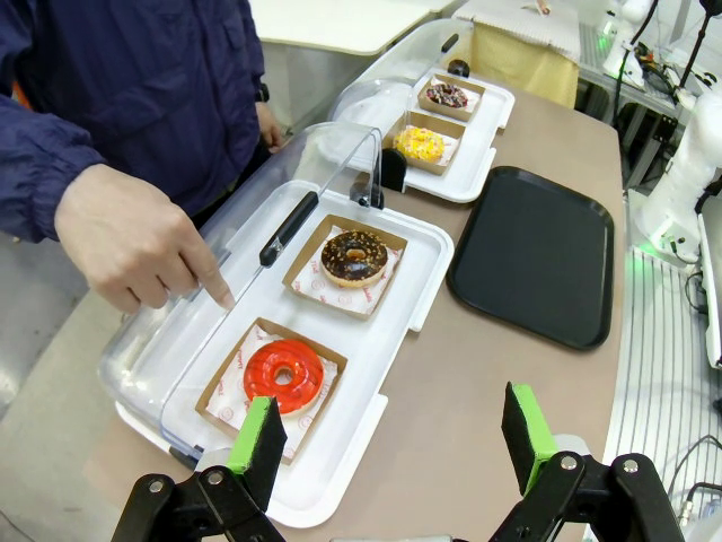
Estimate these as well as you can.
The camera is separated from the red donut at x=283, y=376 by 48.3 centimeters.
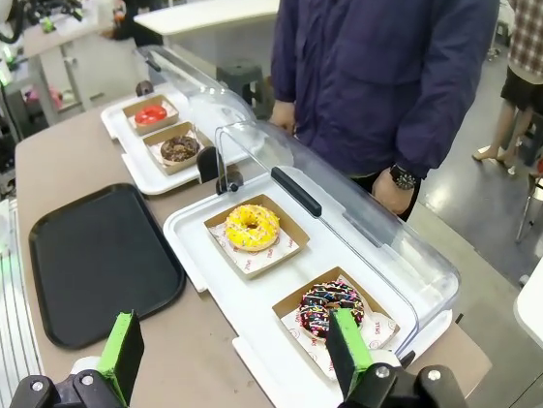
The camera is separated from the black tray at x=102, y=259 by 58.9 centimeters.
